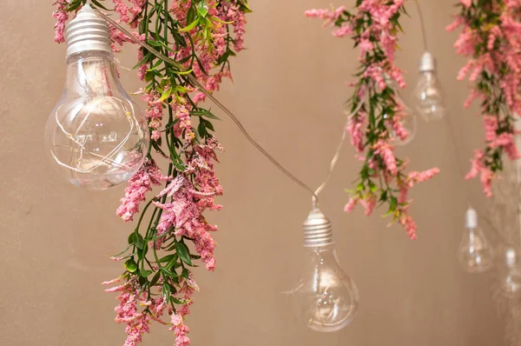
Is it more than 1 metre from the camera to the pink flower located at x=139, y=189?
no

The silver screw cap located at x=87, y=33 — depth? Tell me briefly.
It's about 0.54 metres away.

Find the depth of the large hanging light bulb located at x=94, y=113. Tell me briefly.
Roughly 0.52 metres from the viewpoint.

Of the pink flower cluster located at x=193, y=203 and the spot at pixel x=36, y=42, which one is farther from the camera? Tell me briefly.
It's the spot at pixel x=36, y=42.

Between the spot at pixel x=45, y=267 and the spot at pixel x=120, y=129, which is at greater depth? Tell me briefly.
the spot at pixel x=45, y=267

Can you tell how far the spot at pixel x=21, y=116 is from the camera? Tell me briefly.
Around 0.78 metres.

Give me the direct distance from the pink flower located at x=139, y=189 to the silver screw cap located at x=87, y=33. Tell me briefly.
About 0.10 metres.

